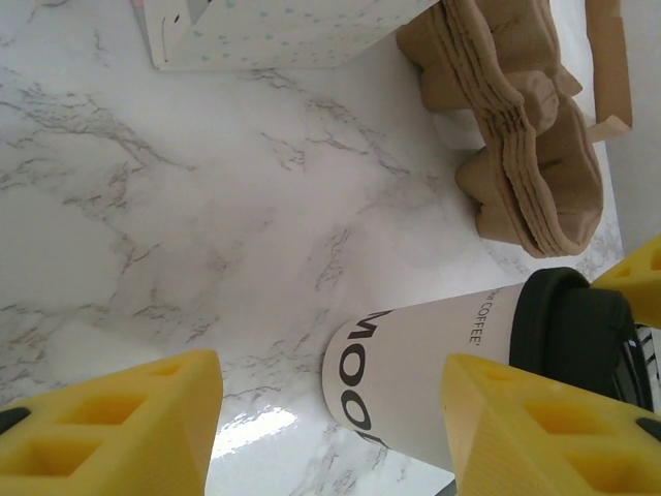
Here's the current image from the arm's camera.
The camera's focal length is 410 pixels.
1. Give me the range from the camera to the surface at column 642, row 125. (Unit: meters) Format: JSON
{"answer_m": 0.58}
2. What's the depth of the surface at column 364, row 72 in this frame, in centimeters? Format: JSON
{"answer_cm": 26}
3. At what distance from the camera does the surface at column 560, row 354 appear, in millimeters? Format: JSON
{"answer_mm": 124}
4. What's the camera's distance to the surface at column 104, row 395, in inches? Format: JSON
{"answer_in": 3}
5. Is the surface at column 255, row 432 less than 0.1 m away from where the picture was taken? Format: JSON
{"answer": false}
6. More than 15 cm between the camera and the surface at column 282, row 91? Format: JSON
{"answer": true}
